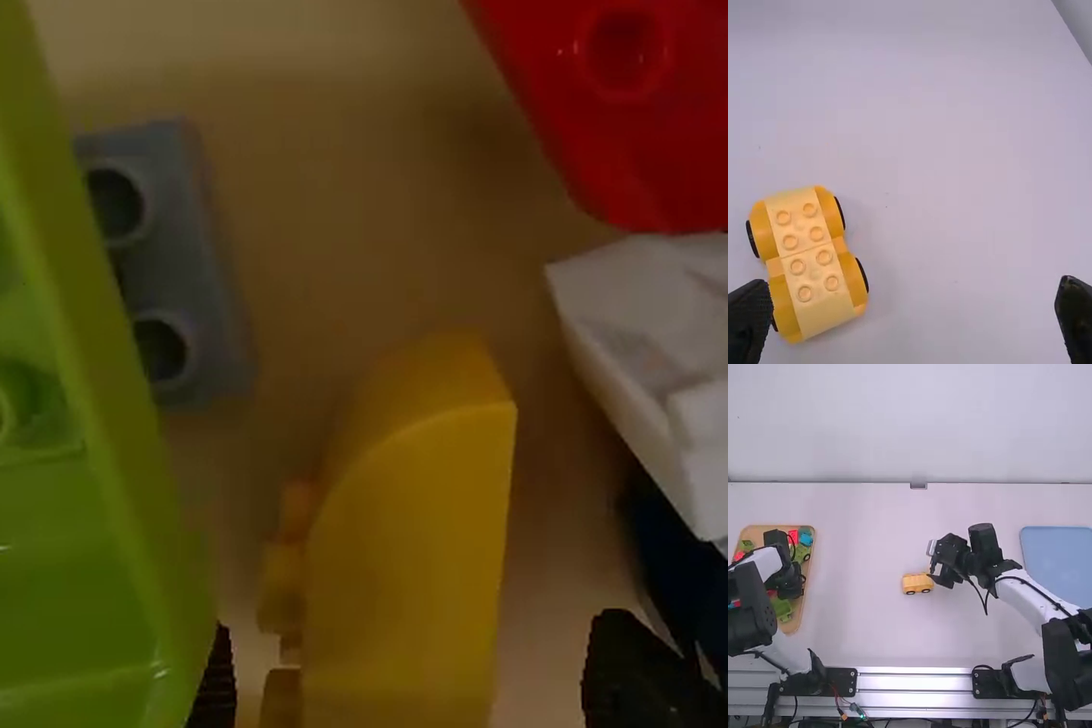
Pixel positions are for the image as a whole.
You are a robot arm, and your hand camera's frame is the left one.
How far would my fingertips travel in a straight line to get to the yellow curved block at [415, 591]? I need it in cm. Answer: 2.1
